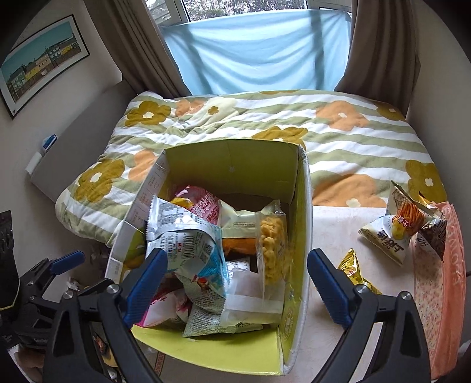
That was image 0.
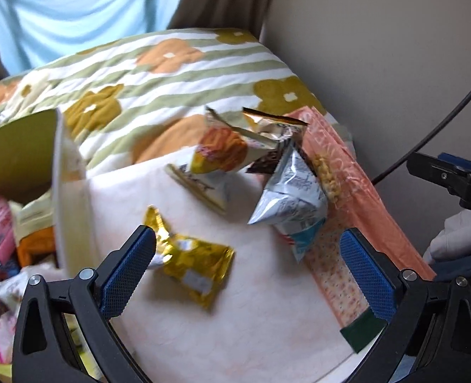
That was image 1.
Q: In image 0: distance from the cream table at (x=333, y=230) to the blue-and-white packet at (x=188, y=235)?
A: about 0.25 m
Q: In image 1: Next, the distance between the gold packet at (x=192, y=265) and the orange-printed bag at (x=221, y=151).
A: about 0.14 m
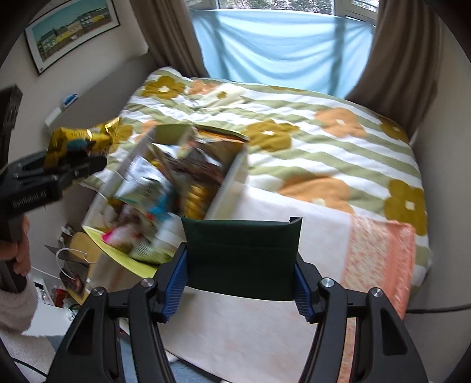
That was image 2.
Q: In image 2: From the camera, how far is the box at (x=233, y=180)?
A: about 0.30 m
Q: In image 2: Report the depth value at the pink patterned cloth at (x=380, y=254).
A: about 0.29 m
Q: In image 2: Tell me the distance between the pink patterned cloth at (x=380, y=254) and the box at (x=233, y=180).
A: about 0.35 m
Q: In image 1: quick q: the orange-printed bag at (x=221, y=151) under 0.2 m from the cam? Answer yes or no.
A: no
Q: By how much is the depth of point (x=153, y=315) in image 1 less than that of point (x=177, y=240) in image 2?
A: 0.05 m
